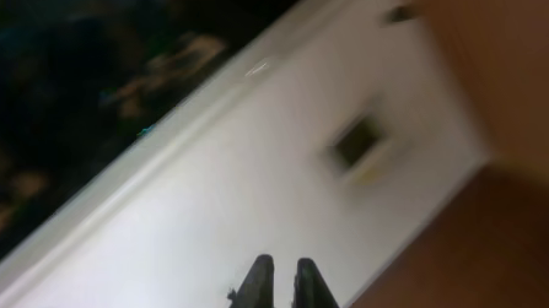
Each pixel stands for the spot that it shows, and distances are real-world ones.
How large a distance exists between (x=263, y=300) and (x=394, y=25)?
511mm

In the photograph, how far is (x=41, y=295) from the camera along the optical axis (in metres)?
0.44

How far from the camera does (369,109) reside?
1.738ft

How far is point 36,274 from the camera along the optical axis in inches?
17.07

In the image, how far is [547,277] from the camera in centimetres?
48.8

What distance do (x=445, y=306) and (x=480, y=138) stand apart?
10.78 inches

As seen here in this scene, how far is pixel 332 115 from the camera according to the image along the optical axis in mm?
515

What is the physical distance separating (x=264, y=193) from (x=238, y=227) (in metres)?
0.05

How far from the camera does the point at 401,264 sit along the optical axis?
62.6 cm

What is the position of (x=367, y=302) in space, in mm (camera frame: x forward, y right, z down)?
(615, 143, 226)

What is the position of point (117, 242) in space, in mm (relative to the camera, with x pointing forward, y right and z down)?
(455, -174, 98)

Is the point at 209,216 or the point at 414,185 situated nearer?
the point at 209,216

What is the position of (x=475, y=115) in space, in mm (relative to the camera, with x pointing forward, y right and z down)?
(606, 315, -59)

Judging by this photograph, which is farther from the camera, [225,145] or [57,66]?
[57,66]

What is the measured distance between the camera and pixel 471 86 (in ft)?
1.83

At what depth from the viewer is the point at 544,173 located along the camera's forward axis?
57.4 cm

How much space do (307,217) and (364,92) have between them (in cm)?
18.6

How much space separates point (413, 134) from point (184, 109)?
1.077 ft

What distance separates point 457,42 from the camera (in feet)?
1.68

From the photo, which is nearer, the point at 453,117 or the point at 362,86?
the point at 362,86

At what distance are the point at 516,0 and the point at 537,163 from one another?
28.6 cm

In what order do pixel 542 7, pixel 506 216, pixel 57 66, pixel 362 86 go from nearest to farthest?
pixel 542 7
pixel 362 86
pixel 506 216
pixel 57 66

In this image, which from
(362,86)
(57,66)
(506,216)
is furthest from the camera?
(57,66)
